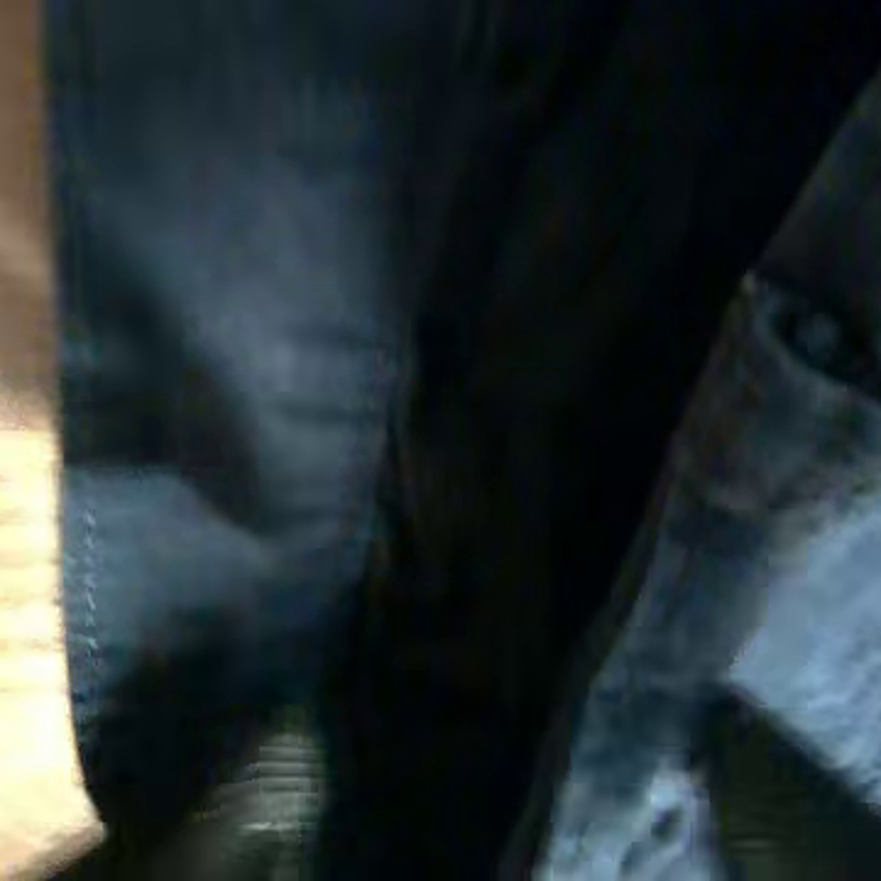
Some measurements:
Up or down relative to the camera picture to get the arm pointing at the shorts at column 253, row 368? up
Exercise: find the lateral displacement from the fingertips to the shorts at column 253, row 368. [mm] left by 29
